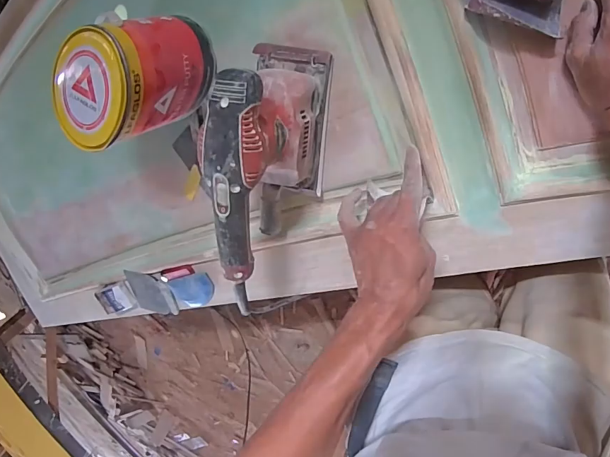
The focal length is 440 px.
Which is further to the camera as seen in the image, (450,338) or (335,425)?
(450,338)

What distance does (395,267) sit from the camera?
16.64 inches

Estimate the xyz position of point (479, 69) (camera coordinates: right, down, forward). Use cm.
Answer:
(16.8, -16.8, 39.6)

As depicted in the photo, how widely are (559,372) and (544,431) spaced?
0.091 m

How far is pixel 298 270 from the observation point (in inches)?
25.10

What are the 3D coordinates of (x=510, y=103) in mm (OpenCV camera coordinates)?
(214, -143, 420)

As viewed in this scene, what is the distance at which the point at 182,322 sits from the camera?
217.7 centimetres

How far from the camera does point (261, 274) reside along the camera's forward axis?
2.221 ft

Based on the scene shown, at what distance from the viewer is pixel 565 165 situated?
0.417m

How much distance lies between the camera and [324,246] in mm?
595

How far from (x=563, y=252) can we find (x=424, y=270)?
18.3 cm

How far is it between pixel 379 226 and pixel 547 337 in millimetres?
289

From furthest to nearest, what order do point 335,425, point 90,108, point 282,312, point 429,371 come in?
point 282,312
point 429,371
point 90,108
point 335,425

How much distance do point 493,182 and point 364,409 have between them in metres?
0.310

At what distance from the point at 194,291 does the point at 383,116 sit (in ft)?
1.499

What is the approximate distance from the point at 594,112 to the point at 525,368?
312 mm

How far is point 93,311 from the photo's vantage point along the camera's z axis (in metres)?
0.961

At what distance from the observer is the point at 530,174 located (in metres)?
0.439

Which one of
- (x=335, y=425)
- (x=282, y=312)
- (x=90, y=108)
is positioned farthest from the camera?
(x=282, y=312)

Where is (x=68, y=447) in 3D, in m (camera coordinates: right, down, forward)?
(-1.531, 1.239, 2.141)

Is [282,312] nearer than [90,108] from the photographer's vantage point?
No

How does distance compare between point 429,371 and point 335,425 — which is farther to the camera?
point 429,371

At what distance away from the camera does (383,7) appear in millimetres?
411
